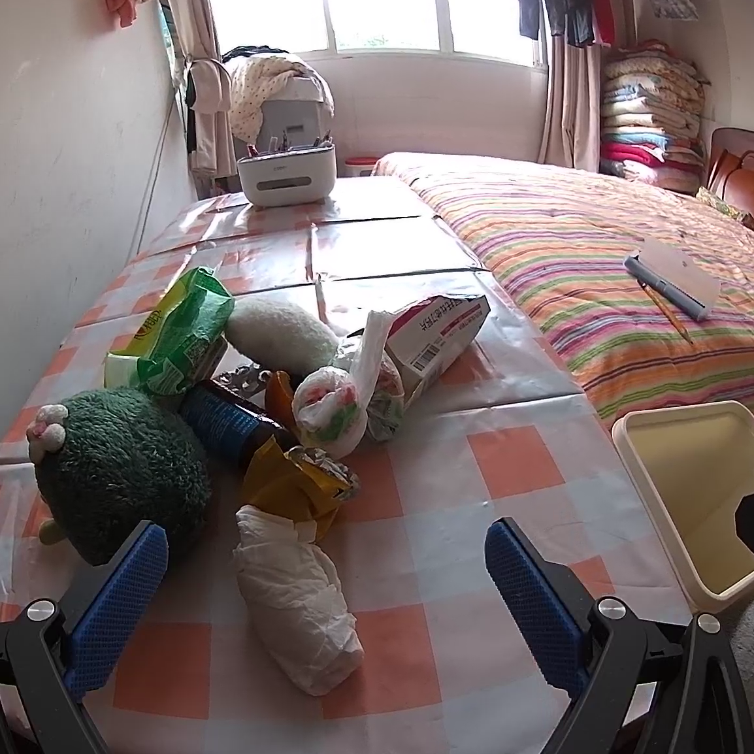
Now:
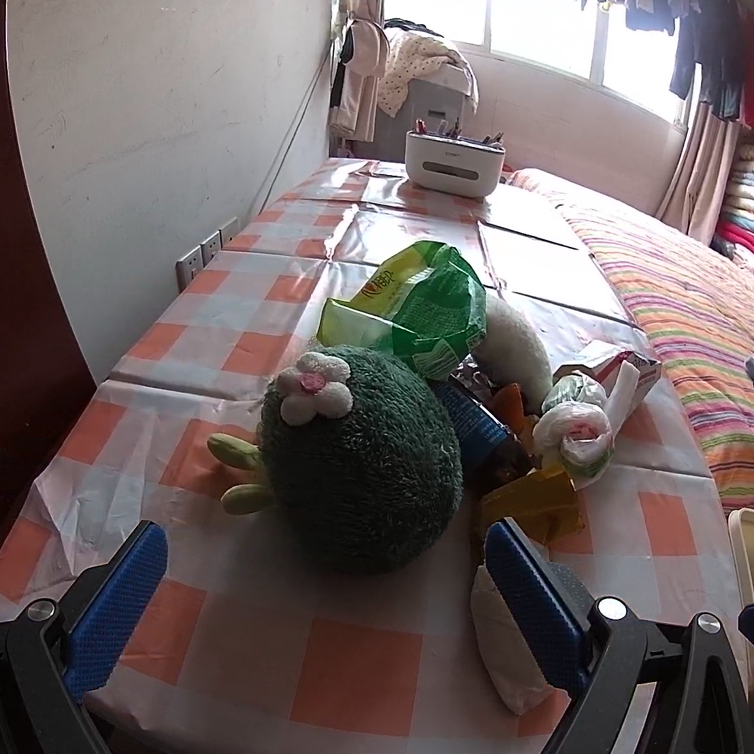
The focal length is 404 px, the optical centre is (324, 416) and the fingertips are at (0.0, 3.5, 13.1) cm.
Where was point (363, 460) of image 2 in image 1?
[75, 478]
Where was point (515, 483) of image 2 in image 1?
[248, 466]
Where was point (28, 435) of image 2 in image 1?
out of view
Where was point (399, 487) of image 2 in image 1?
[107, 492]
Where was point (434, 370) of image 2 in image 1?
[163, 388]
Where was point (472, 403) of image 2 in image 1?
[226, 403]
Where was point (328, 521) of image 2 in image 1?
[78, 531]
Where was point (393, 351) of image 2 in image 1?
[138, 381]
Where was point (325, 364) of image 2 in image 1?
[47, 412]
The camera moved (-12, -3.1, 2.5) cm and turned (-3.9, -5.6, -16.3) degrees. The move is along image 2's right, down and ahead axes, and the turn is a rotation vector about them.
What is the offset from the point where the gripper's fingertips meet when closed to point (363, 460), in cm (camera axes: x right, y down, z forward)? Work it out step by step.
Match in image 1: (75, 478)
Lens distortion: too large to triangulate
Depth by eye ≈ 15.3 cm
Right of the camera = (x - centre x) · depth / focal length = (363 - 324) · 15.3 / 404 = 1.5 cm
Down from the camera = (y - centre y) · depth / focal length = (460 - 416) · 15.3 / 404 = 1.7 cm
Offset = (right, down, depth) - fingertips = (1.5, 1.7, 15.3) - (0.0, 3.5, 13.1) = (1.5, -1.8, 2.2) cm
Would the fingertips close on that exact spot? no
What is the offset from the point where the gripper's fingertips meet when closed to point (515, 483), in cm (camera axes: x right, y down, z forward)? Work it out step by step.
Match in image 1: (248, 466)
Lens distortion: too large to triangulate
Depth by eye ≈ 18.7 cm
Right of the camera ≈ 9.7 cm
Down from the camera ≈ 3.4 cm
Offset = (right, down, depth) - fingertips = (9.7, 3.4, 18.7) - (0.0, 3.5, 13.1) = (9.7, -0.1, 5.6) cm
Would the fingertips close on that exact spot? no
